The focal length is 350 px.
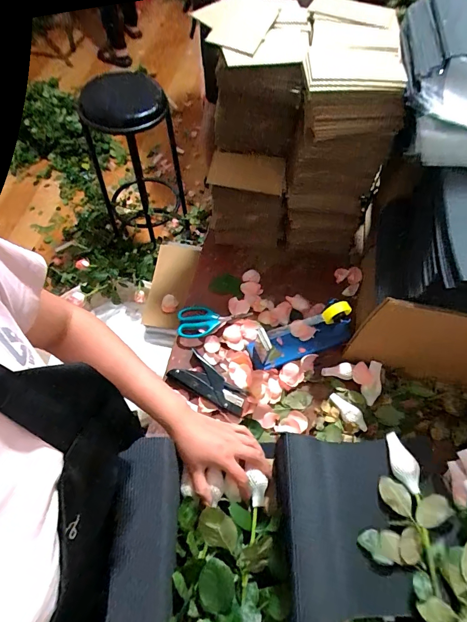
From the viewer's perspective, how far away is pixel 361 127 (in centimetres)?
57.1

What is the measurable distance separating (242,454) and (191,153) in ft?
6.419

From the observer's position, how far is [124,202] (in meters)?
1.560

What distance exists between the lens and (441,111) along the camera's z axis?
0.484 metres

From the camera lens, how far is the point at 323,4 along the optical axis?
24.30 inches

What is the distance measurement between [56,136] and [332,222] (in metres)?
1.873

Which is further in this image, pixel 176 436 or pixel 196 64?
pixel 196 64

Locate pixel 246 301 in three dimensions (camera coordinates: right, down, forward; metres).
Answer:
(0.029, -0.021, 0.767)

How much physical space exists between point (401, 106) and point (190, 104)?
1909 mm

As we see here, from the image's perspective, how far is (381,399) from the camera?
676 millimetres

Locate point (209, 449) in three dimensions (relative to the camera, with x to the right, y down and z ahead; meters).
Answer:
(-0.035, 0.201, 0.509)

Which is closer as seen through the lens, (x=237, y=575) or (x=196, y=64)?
(x=237, y=575)

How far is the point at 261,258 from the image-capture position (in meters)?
0.813

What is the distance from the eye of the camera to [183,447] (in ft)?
1.679

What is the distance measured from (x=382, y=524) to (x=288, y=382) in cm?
26.3

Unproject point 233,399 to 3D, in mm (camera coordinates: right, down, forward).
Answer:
(0, 163, 646)

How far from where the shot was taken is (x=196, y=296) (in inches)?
31.96

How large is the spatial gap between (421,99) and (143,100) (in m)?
0.951

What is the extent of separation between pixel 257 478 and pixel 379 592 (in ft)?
0.687

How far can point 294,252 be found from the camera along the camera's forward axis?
80.0cm

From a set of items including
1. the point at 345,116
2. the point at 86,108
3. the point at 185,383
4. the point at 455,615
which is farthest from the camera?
the point at 86,108

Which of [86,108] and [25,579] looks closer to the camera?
[25,579]

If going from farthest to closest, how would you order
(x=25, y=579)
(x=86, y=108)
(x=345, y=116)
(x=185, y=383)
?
(x=86, y=108) → (x=185, y=383) → (x=345, y=116) → (x=25, y=579)
